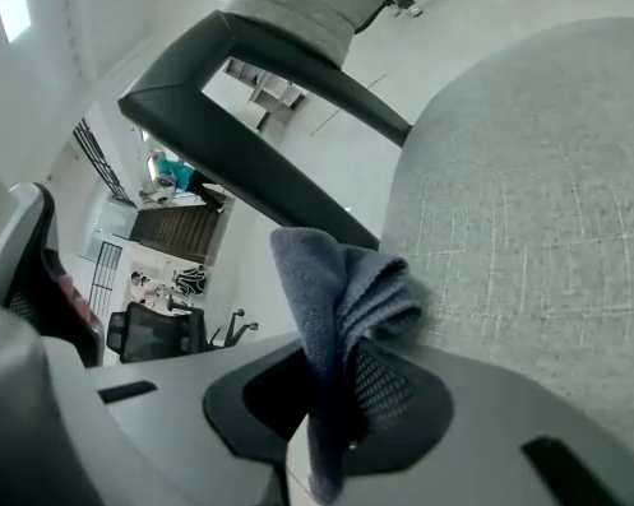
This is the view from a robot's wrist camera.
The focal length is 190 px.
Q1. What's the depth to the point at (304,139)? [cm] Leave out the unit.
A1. 186

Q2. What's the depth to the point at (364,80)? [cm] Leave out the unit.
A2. 122

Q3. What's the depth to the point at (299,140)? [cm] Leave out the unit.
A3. 199

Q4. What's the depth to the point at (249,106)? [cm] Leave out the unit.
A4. 280

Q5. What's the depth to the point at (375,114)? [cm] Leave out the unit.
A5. 16

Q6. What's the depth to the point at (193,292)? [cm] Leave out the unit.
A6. 234

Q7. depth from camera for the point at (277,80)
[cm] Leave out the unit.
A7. 222

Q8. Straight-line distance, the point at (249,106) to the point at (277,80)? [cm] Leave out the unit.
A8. 85

